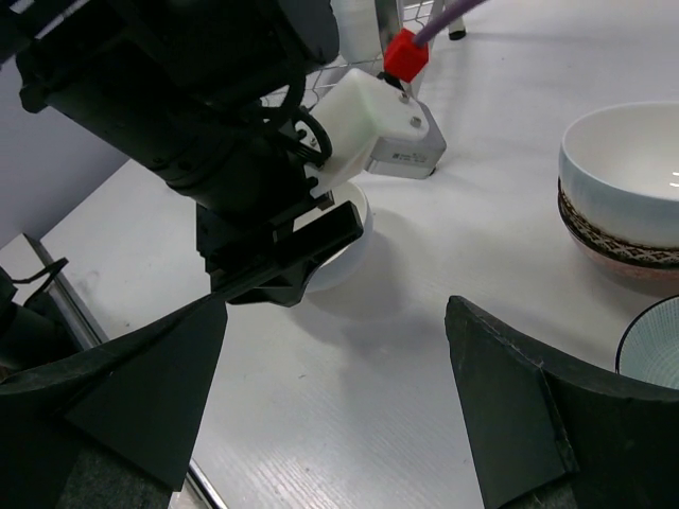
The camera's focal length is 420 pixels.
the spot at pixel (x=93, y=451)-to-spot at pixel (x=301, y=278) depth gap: 21 centimeters
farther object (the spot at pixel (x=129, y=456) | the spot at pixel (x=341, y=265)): the spot at pixel (x=341, y=265)
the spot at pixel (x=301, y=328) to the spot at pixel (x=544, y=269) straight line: 22 centimeters
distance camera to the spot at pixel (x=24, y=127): 64 centimeters
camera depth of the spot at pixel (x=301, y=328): 39 centimeters
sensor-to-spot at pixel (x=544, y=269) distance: 34 centimeters
